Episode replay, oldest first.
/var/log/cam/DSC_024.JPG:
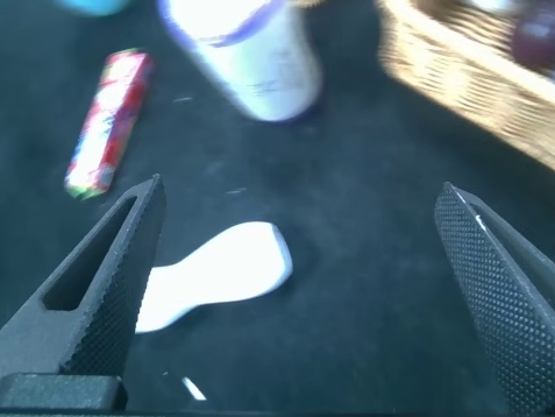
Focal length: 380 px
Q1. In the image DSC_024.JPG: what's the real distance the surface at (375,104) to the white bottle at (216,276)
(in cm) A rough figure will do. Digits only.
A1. 17

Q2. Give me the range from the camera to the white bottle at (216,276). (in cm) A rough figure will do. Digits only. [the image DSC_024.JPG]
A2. 26

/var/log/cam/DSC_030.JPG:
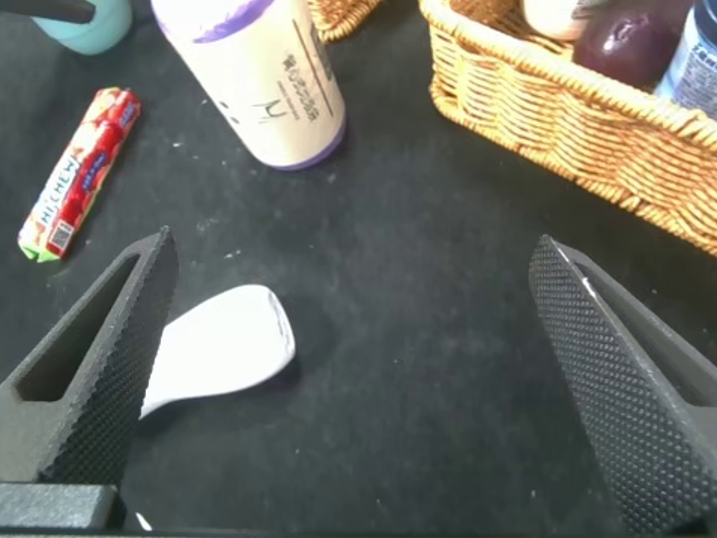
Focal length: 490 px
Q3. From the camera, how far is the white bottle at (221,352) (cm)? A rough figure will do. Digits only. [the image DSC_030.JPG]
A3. 23

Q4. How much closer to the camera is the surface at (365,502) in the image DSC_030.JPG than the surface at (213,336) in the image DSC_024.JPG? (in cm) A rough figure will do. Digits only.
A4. 6

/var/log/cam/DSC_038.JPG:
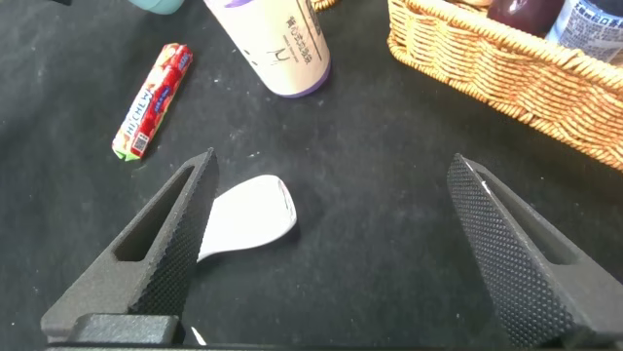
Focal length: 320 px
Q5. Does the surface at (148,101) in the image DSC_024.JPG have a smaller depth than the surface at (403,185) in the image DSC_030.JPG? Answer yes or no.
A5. no

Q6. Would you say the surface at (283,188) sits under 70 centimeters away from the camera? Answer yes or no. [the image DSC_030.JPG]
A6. yes

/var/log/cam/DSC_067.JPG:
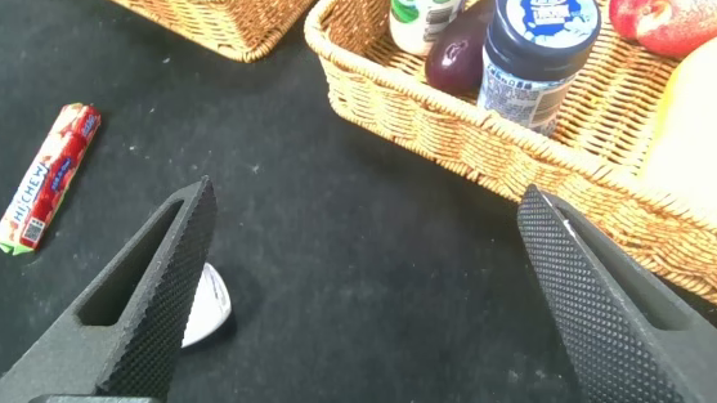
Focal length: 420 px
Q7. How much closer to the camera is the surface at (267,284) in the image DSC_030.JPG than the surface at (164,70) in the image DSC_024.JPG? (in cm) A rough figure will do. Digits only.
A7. 8

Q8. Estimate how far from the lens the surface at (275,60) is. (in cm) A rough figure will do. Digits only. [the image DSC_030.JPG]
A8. 22

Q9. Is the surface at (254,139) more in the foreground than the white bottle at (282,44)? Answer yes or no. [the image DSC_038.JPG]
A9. no

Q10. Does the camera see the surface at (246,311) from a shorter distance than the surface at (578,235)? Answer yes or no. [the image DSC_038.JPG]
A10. no

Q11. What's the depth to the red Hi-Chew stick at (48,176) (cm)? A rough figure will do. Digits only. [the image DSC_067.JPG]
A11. 32

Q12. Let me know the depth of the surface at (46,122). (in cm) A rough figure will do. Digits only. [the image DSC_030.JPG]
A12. 37

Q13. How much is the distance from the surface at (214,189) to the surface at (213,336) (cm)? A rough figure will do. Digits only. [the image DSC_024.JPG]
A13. 11

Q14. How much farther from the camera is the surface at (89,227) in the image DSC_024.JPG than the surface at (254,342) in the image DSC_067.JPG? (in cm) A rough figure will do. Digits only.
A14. 8

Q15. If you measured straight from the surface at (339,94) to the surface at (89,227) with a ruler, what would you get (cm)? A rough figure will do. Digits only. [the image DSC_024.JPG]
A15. 24

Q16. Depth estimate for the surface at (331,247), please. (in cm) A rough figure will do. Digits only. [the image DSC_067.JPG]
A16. 27

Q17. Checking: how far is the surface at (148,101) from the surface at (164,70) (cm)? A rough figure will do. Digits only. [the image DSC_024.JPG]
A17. 3

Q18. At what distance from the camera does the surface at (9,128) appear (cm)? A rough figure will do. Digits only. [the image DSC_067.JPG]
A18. 38

